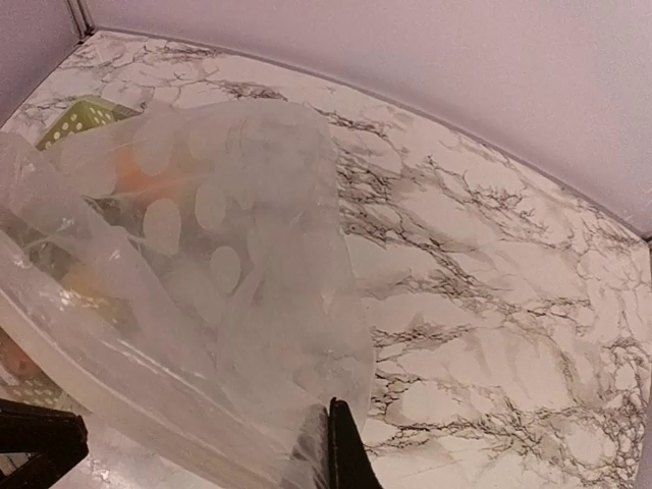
Roughly how far is the spot at pixel (517, 131) from the spot at pixel (418, 90) in the actual scene?
Answer: 16.2 centimeters
What is the distance between the spot at pixel (410, 267) and the spot at pixel (394, 128), measured point to point?
Answer: 19.7 centimeters
Report the depth value at the spot at pixel (410, 267).
Answer: 36.9 centimeters
Camera-to-spot at pixel (418, 90) range?
Answer: 46.3 centimeters
Tell me how far into the scene the spot at pixel (394, 128) sits, measured from the camera.
Answer: 45.0 centimeters
how far is the spot at pixel (79, 47) from the spot at pixel (368, 158) in real life
Answer: 56.9 centimeters
Is the spot at pixel (79, 47) less than 30 centimeters out from the lens?
Answer: No
